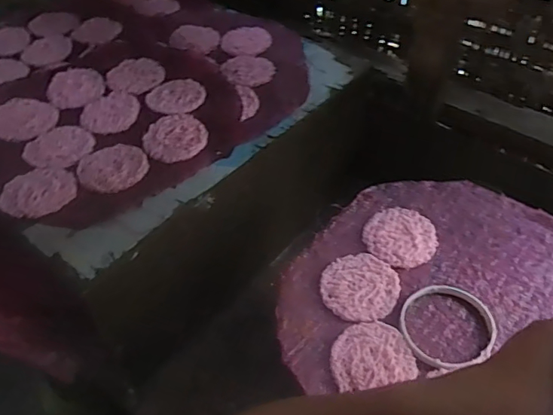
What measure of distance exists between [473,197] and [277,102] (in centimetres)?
28.9

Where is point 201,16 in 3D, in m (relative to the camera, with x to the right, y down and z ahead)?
(-0.128, -0.326, 0.849)

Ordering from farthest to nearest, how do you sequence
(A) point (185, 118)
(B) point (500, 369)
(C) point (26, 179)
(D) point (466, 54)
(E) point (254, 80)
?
(D) point (466, 54) > (E) point (254, 80) > (A) point (185, 118) > (C) point (26, 179) > (B) point (500, 369)

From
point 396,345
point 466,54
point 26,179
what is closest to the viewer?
point 396,345

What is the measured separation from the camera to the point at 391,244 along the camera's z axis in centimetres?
53.9

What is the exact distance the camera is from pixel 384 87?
0.886 meters

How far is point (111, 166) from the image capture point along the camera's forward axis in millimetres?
597

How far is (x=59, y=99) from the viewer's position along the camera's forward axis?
0.691 m

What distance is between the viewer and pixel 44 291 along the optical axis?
0.792 meters

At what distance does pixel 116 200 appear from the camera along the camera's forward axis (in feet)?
1.845

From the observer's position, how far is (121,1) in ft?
2.858

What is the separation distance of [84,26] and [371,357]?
0.710 metres

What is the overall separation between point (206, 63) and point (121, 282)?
36.9 centimetres

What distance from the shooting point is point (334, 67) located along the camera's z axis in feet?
2.418

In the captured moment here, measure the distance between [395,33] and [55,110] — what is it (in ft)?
2.044

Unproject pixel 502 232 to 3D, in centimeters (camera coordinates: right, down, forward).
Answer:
(25.9, 2.8, 55.7)

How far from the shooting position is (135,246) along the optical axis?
52.2cm

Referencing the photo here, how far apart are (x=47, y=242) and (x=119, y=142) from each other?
6.79 inches

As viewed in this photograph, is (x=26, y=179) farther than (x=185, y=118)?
No

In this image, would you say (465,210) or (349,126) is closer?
(465,210)

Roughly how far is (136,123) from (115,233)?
187mm

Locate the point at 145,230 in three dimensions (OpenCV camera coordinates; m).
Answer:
(-0.142, 0.025, 0.537)

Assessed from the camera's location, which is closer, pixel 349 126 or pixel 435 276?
pixel 435 276
